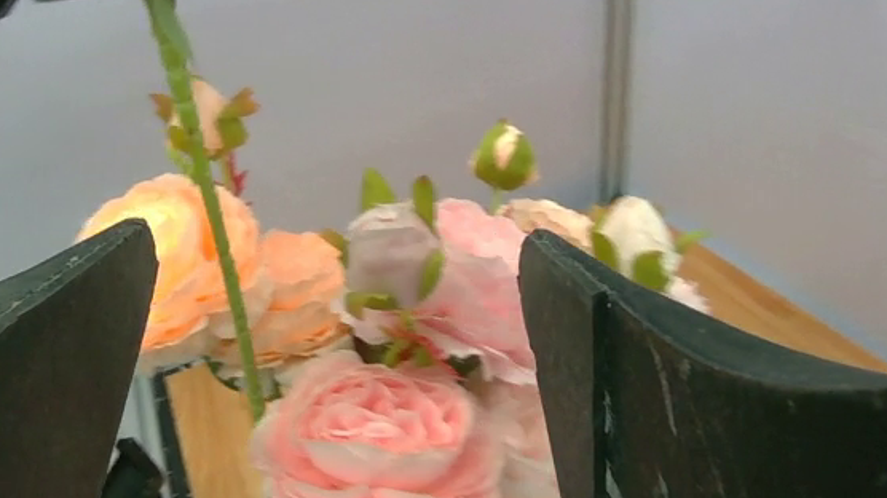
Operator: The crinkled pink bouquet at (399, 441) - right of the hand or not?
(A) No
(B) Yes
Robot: B
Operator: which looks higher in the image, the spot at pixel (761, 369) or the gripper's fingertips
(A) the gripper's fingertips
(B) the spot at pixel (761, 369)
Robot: A
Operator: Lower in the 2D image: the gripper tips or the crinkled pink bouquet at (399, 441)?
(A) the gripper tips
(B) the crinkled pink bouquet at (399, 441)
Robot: B
